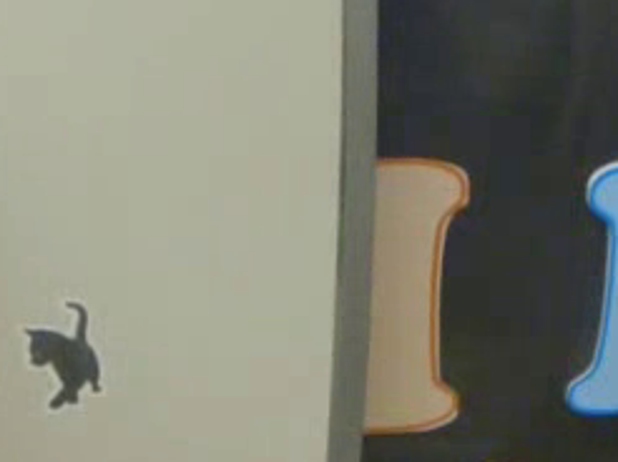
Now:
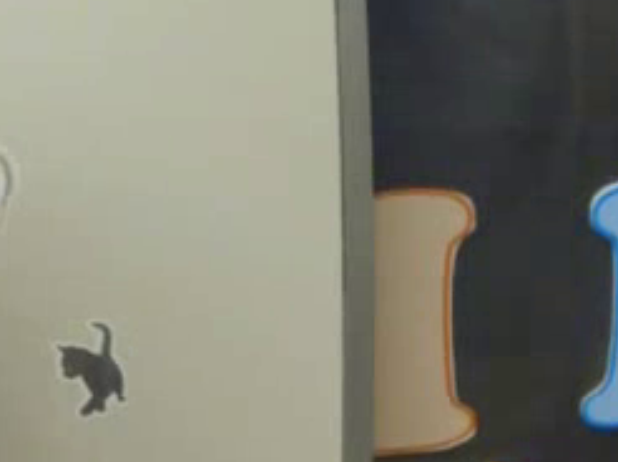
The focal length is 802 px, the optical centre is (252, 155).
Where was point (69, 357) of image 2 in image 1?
[38, 341]
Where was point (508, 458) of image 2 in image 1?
[496, 448]
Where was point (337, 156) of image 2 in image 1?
[338, 116]
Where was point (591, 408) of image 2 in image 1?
[576, 394]
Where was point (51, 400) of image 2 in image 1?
[18, 384]
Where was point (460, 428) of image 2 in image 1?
[443, 409]
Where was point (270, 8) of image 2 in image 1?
out of view
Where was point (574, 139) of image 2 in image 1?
[574, 115]
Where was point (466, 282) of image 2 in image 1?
[455, 259]
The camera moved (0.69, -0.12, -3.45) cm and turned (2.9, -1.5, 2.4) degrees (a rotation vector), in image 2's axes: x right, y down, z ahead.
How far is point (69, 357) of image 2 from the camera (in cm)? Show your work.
Match in image 1: (38, 341)
Lens distortion: too large to triangulate
Depth ≈ 43.0 cm
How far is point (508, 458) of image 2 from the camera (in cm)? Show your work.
Match in image 1: (496, 448)
Lens distortion: too large to triangulate
Depth ≈ 78.1 cm
